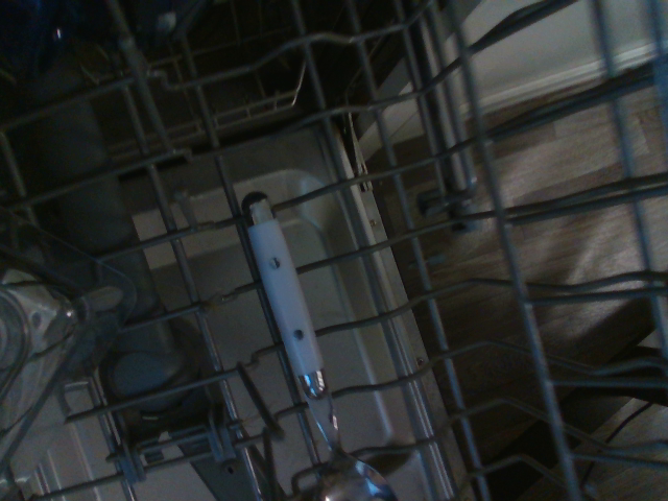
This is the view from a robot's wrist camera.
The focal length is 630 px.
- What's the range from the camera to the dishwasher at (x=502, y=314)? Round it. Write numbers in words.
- One hundred centimetres.
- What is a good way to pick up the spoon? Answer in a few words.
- Grip it by the white handle.
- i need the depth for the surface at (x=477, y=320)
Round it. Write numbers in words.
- Ninety-nine centimetres.
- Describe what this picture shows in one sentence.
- A dim view through a metal wire dish rack shows a spoon with a white handle, with a wood-look floor off to the right.
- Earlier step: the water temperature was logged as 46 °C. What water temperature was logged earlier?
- The water temperature was logged as 46 °C.
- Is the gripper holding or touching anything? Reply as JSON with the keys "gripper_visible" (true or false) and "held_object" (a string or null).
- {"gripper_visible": false, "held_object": null}
